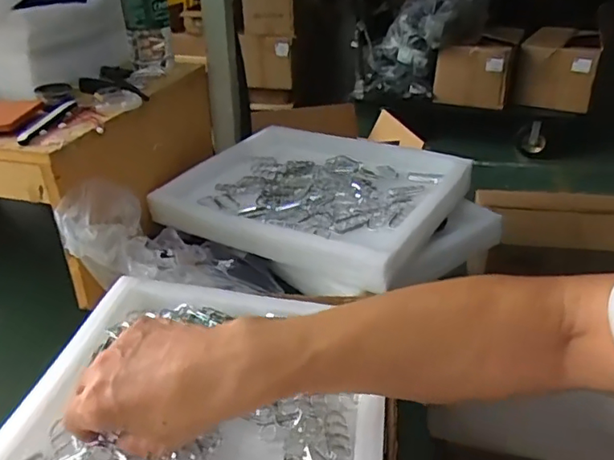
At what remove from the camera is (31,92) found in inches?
26.72

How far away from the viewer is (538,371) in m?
0.378

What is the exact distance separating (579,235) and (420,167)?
114.8 centimetres

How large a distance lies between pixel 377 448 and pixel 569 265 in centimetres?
140.9

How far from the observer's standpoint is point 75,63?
31.00 inches

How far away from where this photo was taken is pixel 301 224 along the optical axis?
69.6cm

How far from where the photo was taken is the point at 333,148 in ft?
2.906

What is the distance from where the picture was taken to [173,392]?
34.0 cm

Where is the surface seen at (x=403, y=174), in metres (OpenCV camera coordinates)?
(0.136, -0.078, 0.792)

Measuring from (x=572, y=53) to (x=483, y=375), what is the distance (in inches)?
103.35

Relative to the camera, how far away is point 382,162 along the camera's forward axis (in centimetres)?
82.7

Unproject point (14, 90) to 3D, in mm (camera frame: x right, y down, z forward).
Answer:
(-359, -171, 684)

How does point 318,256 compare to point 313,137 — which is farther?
point 313,137

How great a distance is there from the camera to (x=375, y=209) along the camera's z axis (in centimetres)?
71.5

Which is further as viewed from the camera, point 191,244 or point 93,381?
point 191,244

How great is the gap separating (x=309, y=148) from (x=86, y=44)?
361 mm

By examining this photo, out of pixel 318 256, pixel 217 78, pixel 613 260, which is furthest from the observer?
pixel 613 260

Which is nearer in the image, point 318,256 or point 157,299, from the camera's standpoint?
point 157,299

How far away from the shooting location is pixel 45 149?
575 mm

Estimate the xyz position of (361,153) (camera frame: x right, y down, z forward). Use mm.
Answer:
(82, -117, 848)

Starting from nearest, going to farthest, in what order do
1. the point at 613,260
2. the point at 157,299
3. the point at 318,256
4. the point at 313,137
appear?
the point at 157,299, the point at 318,256, the point at 313,137, the point at 613,260

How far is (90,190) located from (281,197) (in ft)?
0.804

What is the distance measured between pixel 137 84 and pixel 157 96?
0.040 m
